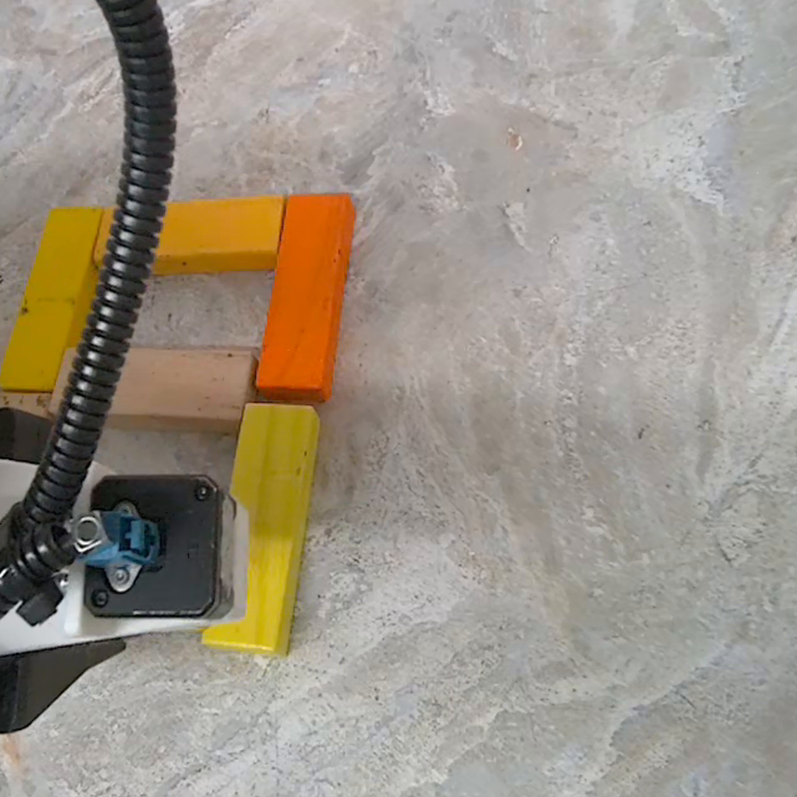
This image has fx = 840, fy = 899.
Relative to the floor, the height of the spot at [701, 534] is 0 mm.
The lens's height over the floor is 310 mm.
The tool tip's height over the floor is 204 mm.
